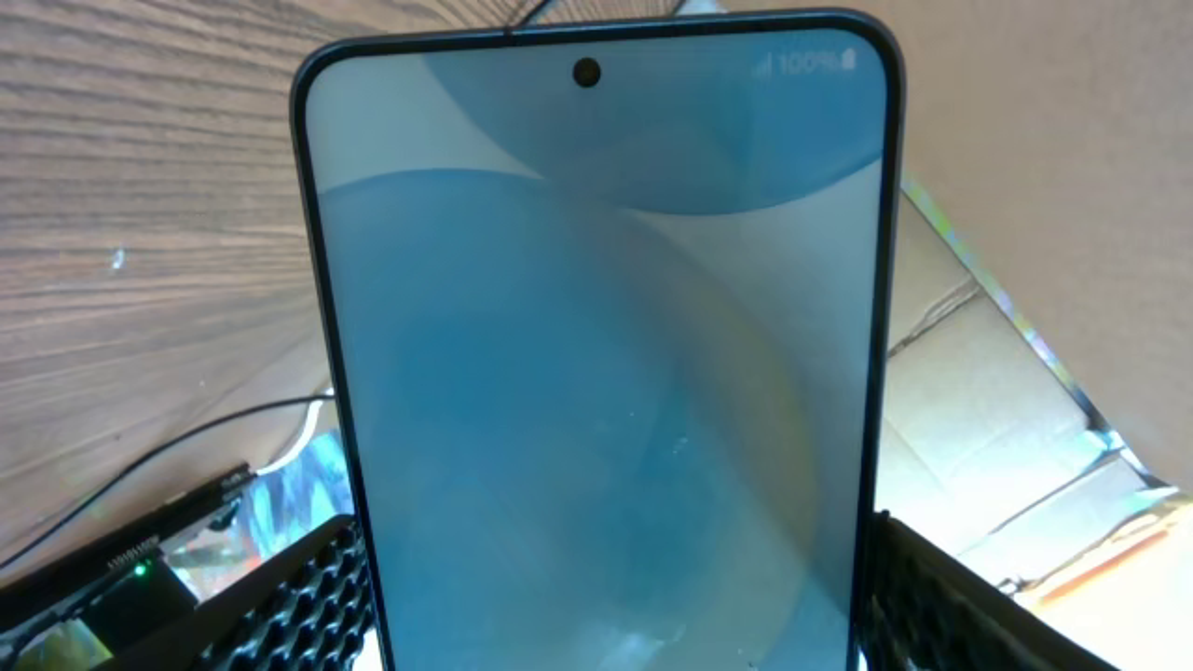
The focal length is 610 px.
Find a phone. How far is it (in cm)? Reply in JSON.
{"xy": [599, 192], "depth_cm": 7.3}
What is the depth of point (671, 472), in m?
0.083
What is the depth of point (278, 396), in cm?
50.6
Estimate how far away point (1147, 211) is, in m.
0.427
